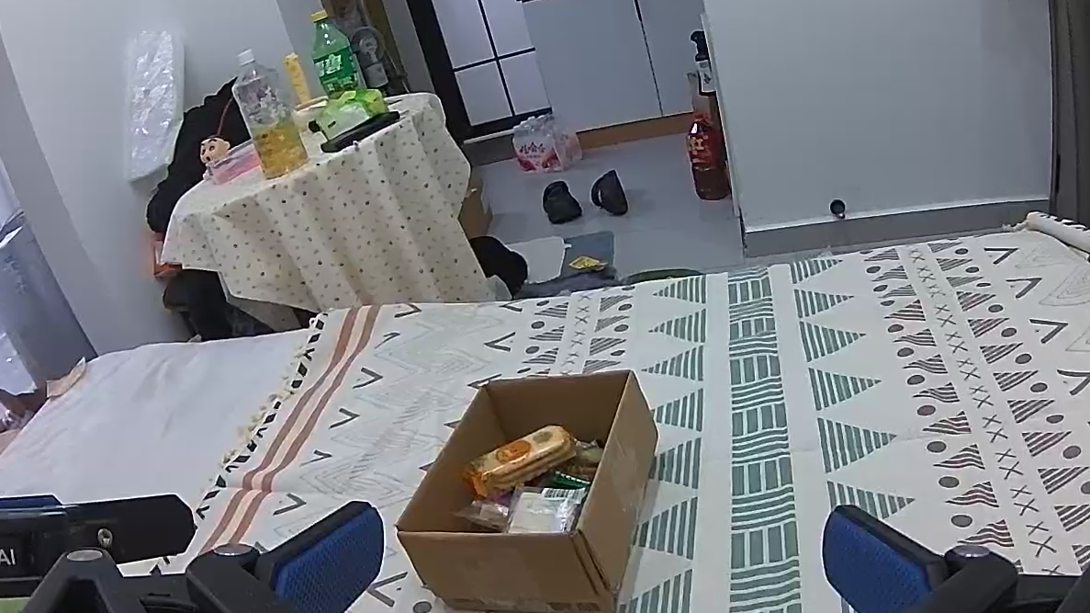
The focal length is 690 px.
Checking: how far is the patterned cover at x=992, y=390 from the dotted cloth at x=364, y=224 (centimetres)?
98.0 centimetres
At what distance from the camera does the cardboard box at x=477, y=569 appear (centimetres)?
48.3 centimetres
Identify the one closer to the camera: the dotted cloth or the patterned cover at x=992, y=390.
the patterned cover
